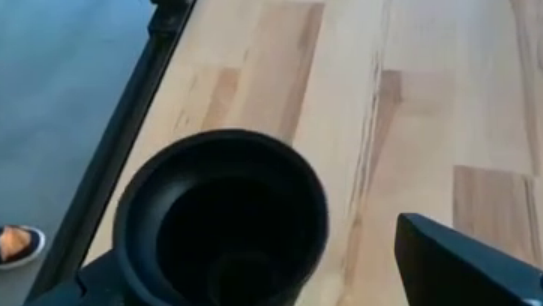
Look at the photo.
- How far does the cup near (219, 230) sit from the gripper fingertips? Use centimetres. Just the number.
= 2.2
